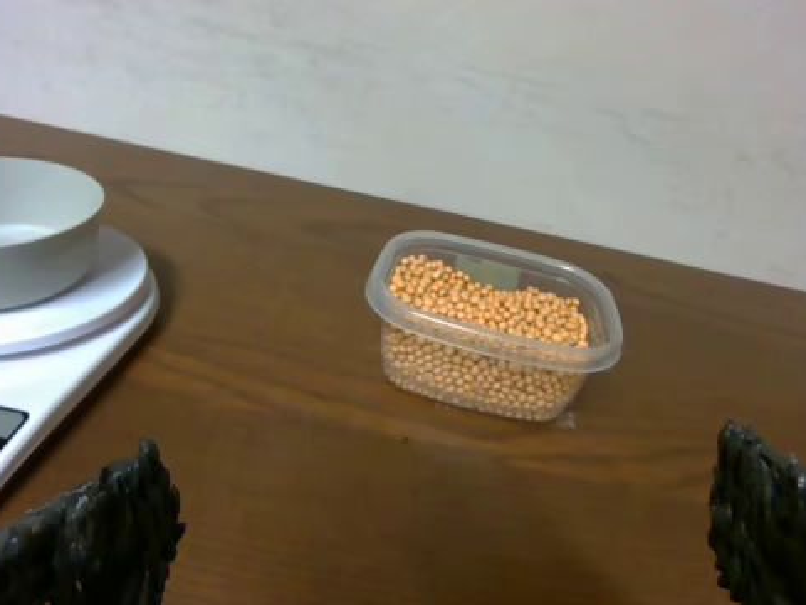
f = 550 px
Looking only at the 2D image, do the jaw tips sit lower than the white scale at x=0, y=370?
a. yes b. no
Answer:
a.
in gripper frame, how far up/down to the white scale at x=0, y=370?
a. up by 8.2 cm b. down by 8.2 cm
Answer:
b.
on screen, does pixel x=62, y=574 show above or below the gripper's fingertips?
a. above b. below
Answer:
b.
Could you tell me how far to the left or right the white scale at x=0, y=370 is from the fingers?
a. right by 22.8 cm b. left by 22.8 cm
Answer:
b.
